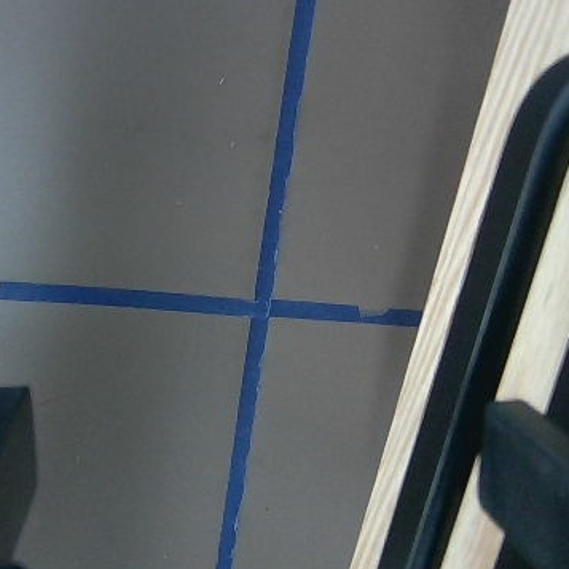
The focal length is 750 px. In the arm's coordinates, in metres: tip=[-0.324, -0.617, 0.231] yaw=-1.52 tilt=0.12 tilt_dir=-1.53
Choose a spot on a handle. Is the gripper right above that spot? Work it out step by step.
Handle: at (507, 258)
Where the gripper would land: (179, 207)
Gap right in the picture: about 0.042 m
Gap up in the picture: about 0.036 m (measured in the arm's xy plane; from this camera angle, the point appears below the landing spot)
Picture right, in the arm's axes = (cos(yaw), sin(yaw)) = (cos(-1.52), sin(-1.52)) = (0.051, -0.999)
Picture up, in the arm's axes = (-sin(yaw), cos(yaw)) = (0.999, 0.051)
Move = gap right * picture right + gap up * picture up = 0.042 * (0.051, -0.999) + 0.036 * (0.999, 0.051) = (0.038, -0.040) m
New position = tip + move = (-0.324, -0.617) + (0.038, -0.040) = (-0.286, -0.657) m
Distance to move = sqrt(0.038^2 + (-0.040)^2) = 0.055 m
Lined up (within 0.02 m)? 0.055 >= 0.02, so no
